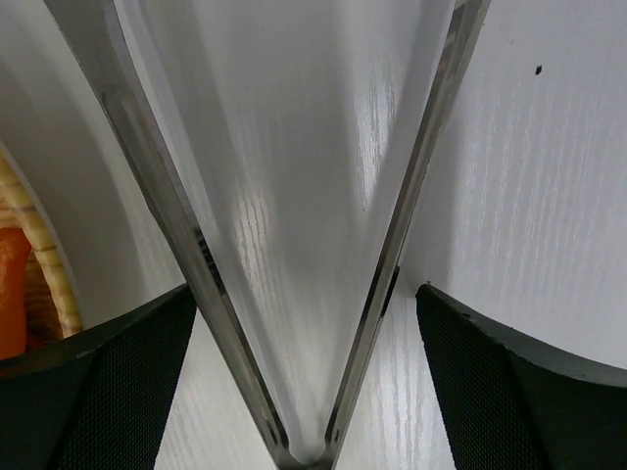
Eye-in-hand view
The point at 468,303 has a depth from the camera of 0.152 metres.
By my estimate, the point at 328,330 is 0.159 metres from the camera.
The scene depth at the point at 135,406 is 0.099 metres.
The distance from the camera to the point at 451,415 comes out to 0.115 metres.
